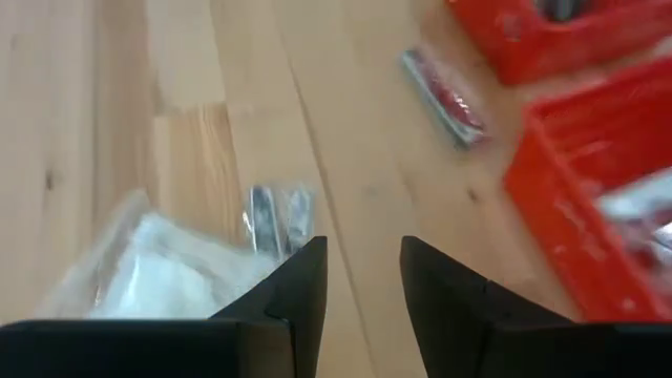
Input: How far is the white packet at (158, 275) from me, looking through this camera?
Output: 16.0 centimetres
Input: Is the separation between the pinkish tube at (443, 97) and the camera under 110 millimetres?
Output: no
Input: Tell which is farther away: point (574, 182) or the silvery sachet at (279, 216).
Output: the silvery sachet at (279, 216)
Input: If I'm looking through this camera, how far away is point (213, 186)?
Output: 18.6 centimetres
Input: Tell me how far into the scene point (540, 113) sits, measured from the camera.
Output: 14.7 centimetres
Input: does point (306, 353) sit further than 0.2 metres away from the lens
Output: no
